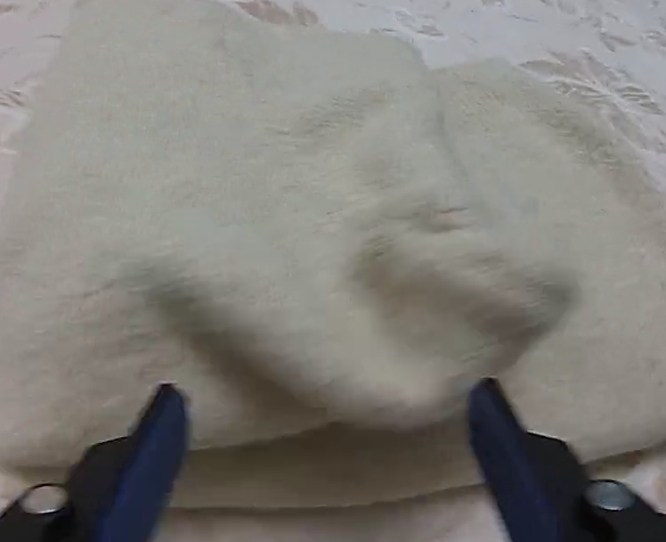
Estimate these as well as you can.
The range from the camera to pixel (541, 91) is 12.1 in.
Seen from the camera, pixel (106, 541) lies at a depth of 2.7 in.
Pixel (572, 195) sits 10.5 in from the camera.
The distance between the lens and pixel (595, 360) is 8.3 in.
The depth of pixel (280, 428) is 6.2 in.
